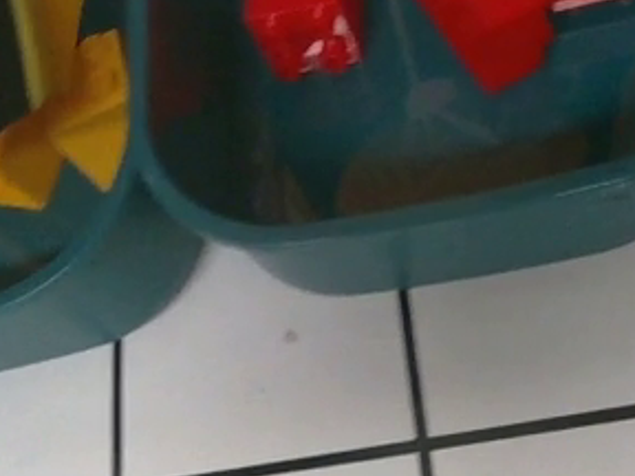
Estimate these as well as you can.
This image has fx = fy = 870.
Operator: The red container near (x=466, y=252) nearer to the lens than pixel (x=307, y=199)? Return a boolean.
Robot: true
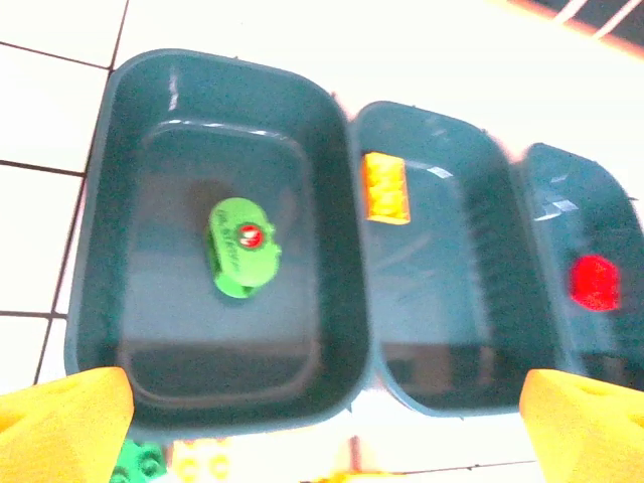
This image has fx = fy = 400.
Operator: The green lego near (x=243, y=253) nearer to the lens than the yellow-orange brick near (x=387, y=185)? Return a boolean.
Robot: true
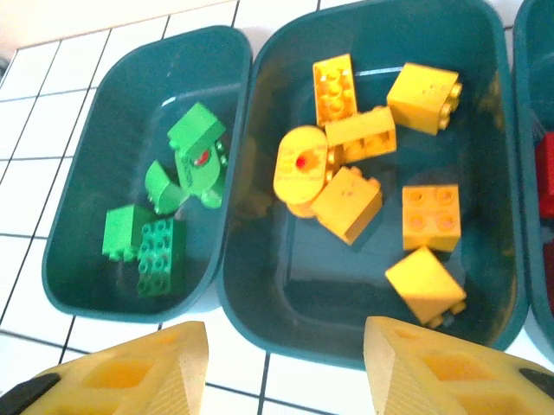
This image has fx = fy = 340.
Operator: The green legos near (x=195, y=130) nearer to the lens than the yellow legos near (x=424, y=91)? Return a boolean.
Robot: false
